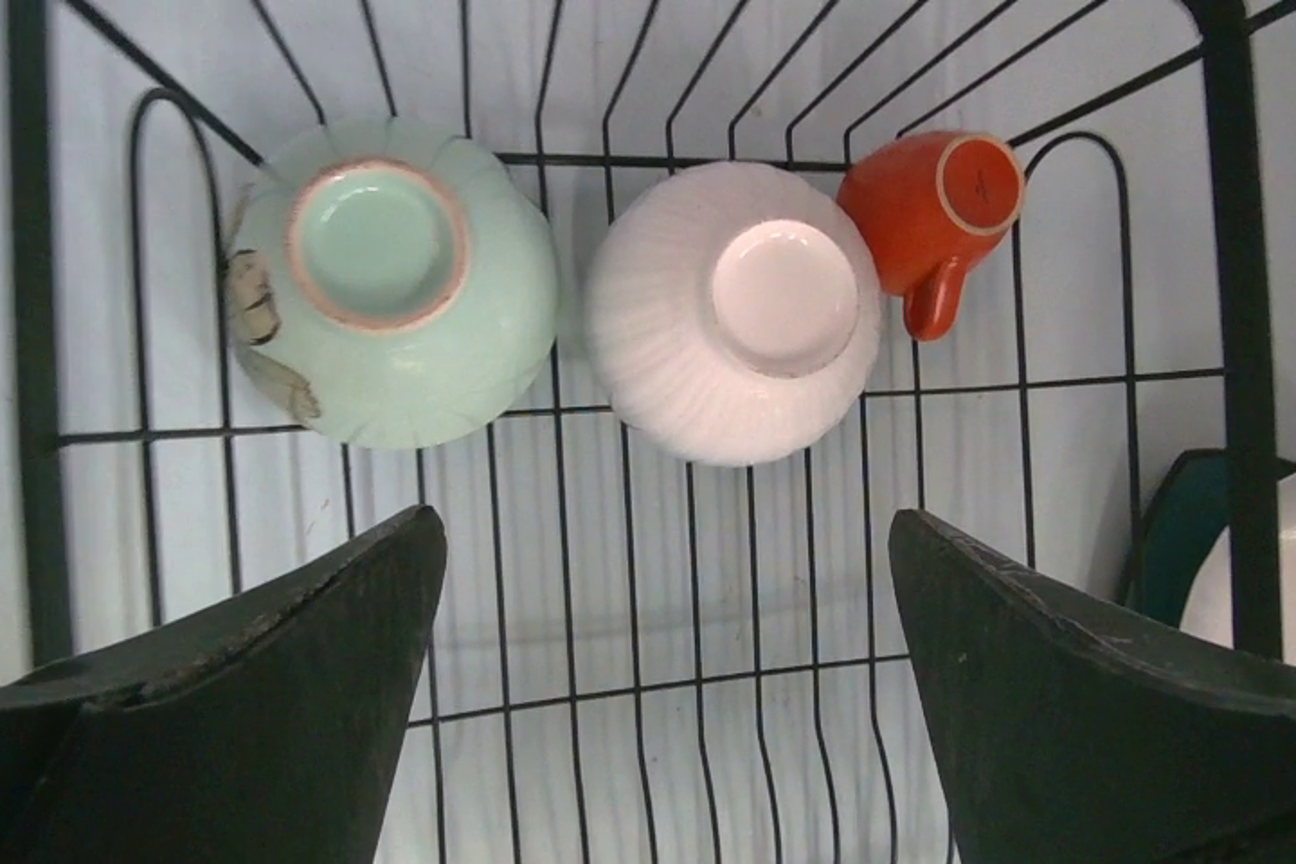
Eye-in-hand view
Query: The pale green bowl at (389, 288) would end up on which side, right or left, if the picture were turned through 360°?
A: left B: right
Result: A
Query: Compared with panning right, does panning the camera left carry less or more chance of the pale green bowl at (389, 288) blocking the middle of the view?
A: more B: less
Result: A
